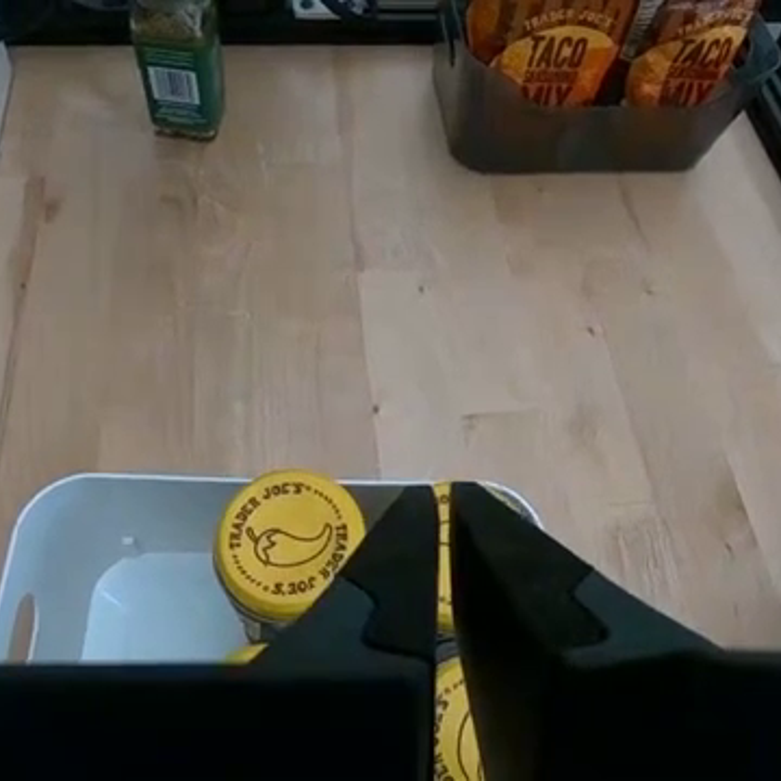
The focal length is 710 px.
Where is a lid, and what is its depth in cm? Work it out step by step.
Position in the image: (289, 532)
Edge pixels: (236, 602), (328, 478)
Span in pixels = sqrt((328 - 236)**2 + (602 - 478)**2) = 154 px
Real span ~ 4.9 cm
Distance = focal length * real span / span in pixels = 710 * 4.9 / 154 = 22.6 cm
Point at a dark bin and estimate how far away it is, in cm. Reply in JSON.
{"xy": [510, 137], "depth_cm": 43.9}
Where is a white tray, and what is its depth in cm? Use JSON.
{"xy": [111, 571], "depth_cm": 32.1}
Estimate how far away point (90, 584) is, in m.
0.312
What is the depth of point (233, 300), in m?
0.402
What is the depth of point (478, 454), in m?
0.367
